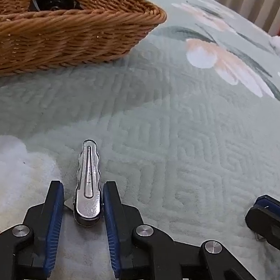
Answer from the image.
What's the distance to the bed located at (x=162, y=106) from the camera position? Answer: 199 mm
How far are the hair clip located at (x=88, y=183) and the spot at (x=8, y=140) from each other? Answer: 60 mm
Can you tell if the spot at (x=8, y=140) is more than 70 mm away from the camera? True or false? Answer: True
How do the wicker basket located at (x=2, y=51) and the spot at (x=191, y=135) compare, which is closer to the camera? Answer: The wicker basket located at (x=2, y=51)
